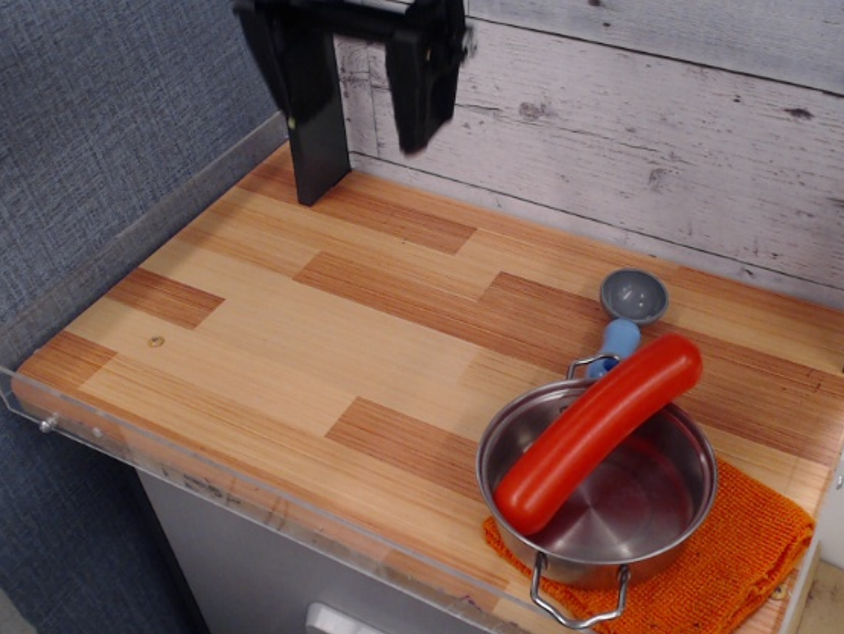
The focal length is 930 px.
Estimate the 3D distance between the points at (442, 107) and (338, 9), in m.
0.052
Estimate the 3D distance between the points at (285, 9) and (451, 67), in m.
0.065
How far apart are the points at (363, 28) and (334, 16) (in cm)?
1.2
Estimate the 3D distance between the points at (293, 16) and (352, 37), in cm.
2.6
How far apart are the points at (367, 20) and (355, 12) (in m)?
0.008
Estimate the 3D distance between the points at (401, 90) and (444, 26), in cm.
2.7
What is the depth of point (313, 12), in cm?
33.7
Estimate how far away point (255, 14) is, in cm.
33.8
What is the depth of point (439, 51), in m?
0.321
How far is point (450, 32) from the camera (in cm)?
31.6
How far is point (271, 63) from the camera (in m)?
0.352
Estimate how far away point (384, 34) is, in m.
0.328
